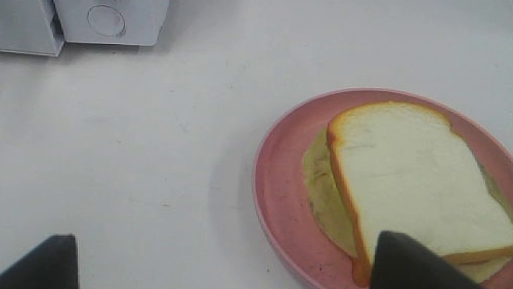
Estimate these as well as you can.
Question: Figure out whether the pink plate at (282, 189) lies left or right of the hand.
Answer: right

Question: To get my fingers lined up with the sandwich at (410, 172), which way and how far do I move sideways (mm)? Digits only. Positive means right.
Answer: 139

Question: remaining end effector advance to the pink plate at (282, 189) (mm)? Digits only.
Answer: 271

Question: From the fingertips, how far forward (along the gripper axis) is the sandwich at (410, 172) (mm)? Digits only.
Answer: 234

